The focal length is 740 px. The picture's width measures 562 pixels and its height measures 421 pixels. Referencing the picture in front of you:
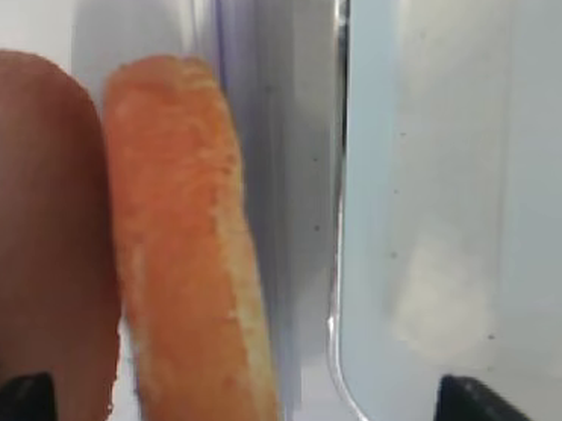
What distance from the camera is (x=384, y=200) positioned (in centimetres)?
17.4

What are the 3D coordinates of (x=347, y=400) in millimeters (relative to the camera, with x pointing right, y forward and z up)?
(18, 202, -52)

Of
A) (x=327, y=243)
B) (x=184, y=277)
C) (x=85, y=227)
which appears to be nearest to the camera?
(x=184, y=277)

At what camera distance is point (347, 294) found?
18.6 centimetres

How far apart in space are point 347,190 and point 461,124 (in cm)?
2.9

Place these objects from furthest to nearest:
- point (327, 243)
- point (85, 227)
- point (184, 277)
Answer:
point (327, 243) > point (85, 227) > point (184, 277)

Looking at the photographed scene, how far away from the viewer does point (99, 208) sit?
160 mm

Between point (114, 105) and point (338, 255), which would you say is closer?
point (114, 105)

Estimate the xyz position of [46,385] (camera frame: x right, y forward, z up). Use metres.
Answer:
(-0.036, 0.112, -0.027)

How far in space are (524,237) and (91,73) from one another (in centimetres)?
10.6

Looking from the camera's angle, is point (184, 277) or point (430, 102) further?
point (430, 102)

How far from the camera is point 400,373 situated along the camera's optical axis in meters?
0.189

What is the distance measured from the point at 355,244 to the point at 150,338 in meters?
0.097

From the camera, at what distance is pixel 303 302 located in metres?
0.189

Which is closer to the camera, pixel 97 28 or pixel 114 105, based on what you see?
pixel 114 105

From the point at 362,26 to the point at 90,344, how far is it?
0.089m

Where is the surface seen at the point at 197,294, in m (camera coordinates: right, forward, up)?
(-0.010, 0.089, -0.010)

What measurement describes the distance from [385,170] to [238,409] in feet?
0.302

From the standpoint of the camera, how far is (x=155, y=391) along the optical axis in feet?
0.291

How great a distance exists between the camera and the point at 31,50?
171 mm

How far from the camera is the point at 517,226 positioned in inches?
6.75

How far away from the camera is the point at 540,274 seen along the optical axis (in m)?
0.176

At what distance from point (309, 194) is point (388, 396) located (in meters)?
0.054
